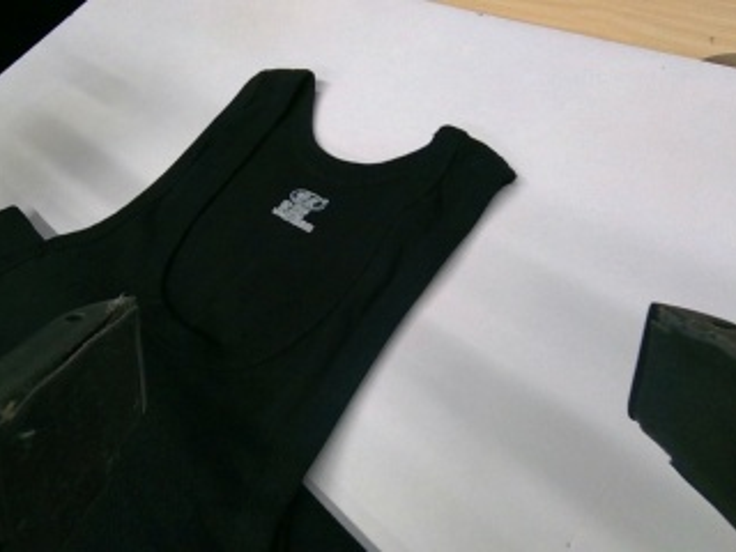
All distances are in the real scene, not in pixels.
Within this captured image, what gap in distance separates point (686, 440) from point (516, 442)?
0.128 meters

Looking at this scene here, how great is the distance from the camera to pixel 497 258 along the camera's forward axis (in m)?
0.244

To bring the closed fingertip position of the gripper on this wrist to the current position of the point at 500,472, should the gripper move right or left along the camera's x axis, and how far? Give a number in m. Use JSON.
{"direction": "right", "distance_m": 0.050}

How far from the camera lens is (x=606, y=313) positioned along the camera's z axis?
0.721ft

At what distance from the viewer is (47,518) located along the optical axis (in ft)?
0.190

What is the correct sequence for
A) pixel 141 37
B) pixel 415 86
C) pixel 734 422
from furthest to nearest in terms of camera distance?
1. pixel 141 37
2. pixel 415 86
3. pixel 734 422

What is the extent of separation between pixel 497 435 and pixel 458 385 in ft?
0.084

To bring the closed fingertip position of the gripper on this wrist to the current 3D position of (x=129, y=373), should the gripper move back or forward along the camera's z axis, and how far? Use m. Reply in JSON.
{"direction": "back", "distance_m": 0.036}

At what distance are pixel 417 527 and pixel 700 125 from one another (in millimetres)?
231

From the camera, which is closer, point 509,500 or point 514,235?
point 509,500

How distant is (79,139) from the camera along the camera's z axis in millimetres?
382

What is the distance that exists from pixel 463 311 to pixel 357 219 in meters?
0.078

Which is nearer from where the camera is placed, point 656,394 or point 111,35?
point 656,394

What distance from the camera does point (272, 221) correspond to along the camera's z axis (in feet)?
0.940

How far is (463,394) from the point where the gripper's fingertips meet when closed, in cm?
11.9

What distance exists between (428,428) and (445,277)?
73 millimetres

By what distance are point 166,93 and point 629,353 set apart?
360 mm

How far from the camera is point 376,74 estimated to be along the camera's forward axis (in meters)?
0.331

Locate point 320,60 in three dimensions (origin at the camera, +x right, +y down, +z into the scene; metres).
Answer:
(-0.034, -0.153, 0.353)

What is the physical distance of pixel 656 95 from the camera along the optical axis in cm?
26.9

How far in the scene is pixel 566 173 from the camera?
25.9 centimetres

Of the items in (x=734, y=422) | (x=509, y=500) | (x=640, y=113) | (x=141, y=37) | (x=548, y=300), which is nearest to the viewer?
(x=734, y=422)

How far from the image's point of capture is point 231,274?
275mm

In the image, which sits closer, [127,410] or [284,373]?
[127,410]

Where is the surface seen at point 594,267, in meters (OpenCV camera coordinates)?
(0.101, -0.004, 0.231)

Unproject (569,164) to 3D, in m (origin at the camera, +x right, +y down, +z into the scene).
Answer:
(0.102, -0.057, 0.261)

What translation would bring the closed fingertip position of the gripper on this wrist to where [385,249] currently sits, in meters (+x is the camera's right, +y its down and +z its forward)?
(0.007, -0.020, 0.144)
